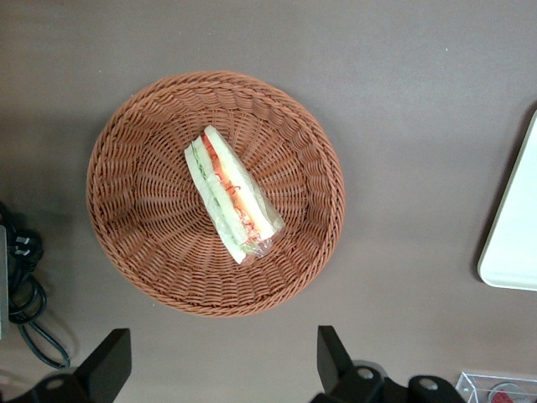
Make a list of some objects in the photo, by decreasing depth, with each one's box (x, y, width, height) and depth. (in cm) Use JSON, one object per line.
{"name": "white plastic tray", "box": [478, 113, 59, 177], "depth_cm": 46.0}
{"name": "brown wicker basket", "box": [87, 71, 258, 246], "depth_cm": 41.4}
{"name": "wrapped sandwich", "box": [185, 126, 99, 138], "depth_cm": 30.8}

